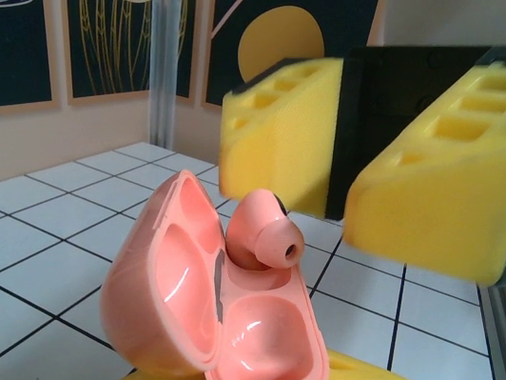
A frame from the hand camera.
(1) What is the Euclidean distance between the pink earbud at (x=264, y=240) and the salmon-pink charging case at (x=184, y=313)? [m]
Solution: roughly 0.029 metres
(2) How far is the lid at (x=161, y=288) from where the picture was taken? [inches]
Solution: About 2.4 inches.
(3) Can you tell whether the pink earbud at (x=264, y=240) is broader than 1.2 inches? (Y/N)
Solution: N.
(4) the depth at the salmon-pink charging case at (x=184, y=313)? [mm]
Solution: Roughly 65 millimetres.
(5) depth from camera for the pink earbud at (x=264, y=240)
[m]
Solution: Approximately 0.087 metres.
